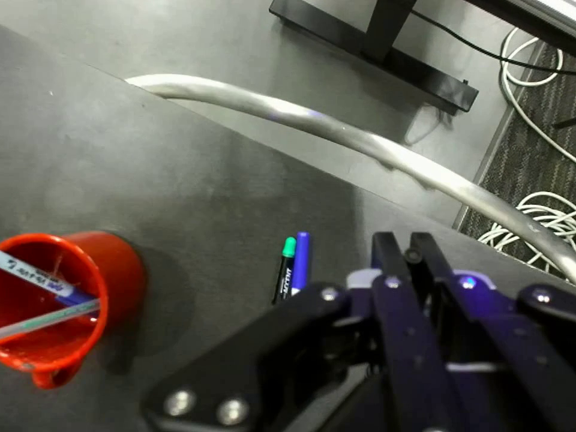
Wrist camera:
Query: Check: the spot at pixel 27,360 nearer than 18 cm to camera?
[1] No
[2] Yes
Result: 1
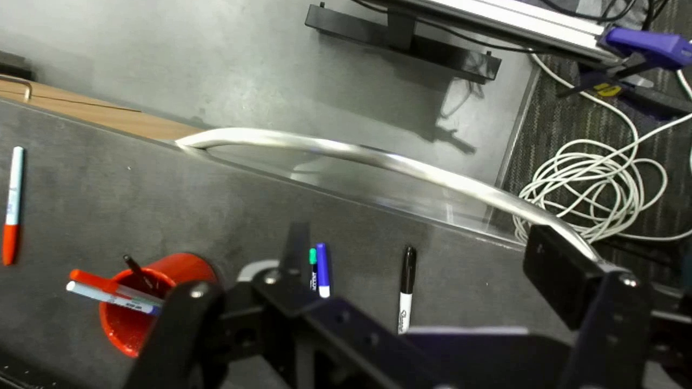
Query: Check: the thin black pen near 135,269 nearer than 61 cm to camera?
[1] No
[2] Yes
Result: 2
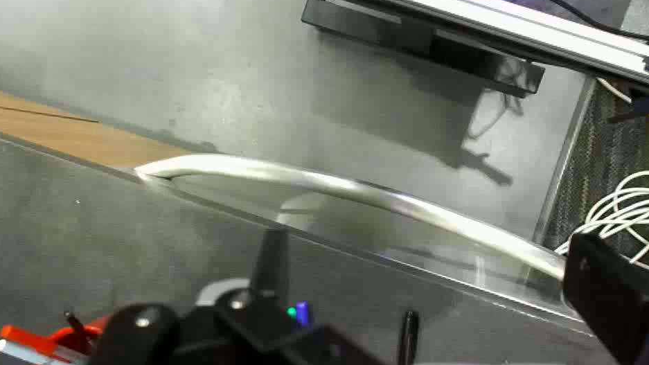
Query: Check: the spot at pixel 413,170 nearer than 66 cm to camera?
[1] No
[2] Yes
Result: 1
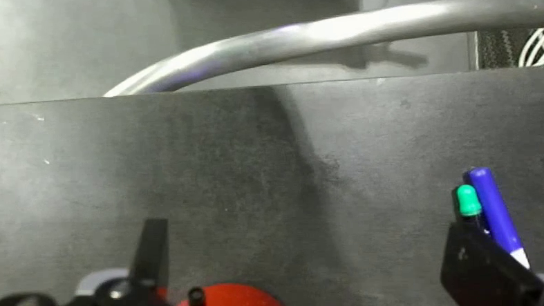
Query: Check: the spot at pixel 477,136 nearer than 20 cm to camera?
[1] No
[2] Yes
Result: 1
